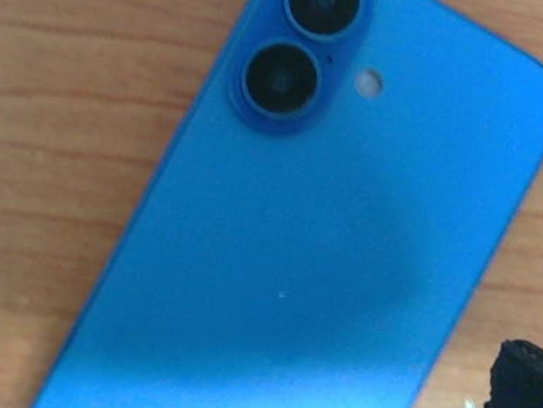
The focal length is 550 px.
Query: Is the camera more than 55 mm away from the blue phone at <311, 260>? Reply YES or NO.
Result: YES.
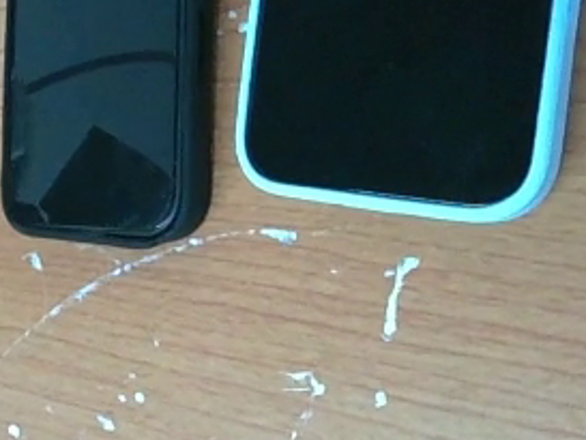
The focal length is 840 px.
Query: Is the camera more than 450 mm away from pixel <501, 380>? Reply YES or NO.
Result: NO.
